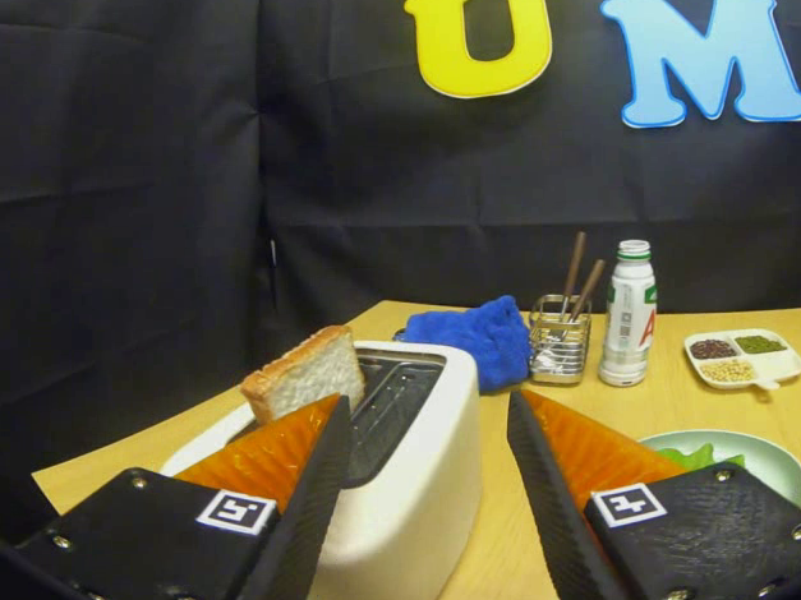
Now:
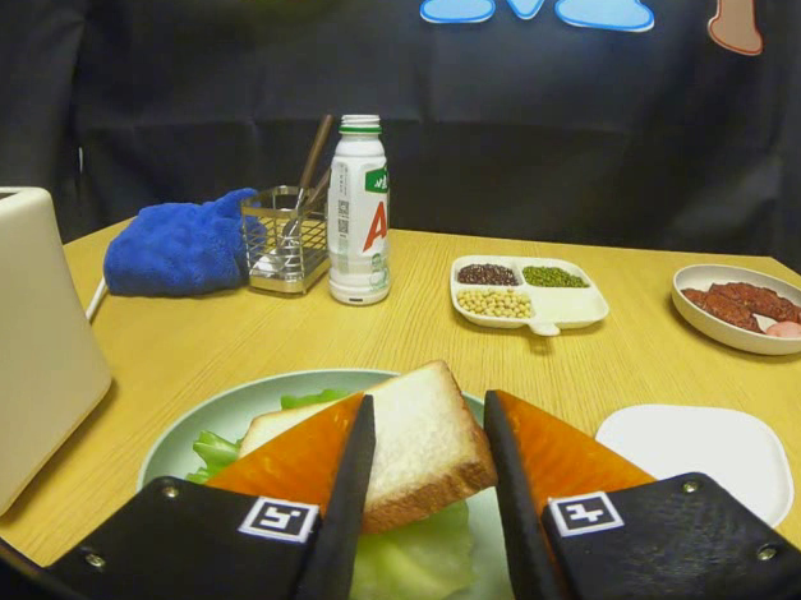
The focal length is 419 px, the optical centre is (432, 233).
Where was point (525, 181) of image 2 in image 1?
[724, 262]
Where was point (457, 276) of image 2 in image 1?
[692, 353]
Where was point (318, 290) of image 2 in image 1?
[589, 377]
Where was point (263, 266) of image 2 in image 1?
[545, 363]
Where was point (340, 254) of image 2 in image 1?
[619, 351]
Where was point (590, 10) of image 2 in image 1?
[763, 105]
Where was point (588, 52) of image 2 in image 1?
[764, 144]
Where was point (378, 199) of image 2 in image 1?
[651, 308]
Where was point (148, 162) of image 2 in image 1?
[364, 256]
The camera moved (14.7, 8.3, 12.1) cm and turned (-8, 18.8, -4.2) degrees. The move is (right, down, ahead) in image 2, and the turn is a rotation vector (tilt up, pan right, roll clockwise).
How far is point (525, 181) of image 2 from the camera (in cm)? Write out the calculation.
Same point in image 1: (724, 262)
Lens distortion: too large to triangulate
Estimated depth ≈ 63.3 cm
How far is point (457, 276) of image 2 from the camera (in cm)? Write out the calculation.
Same point in image 1: (692, 353)
Lens distortion: too large to triangulate
Estimated depth ≈ 47.1 cm
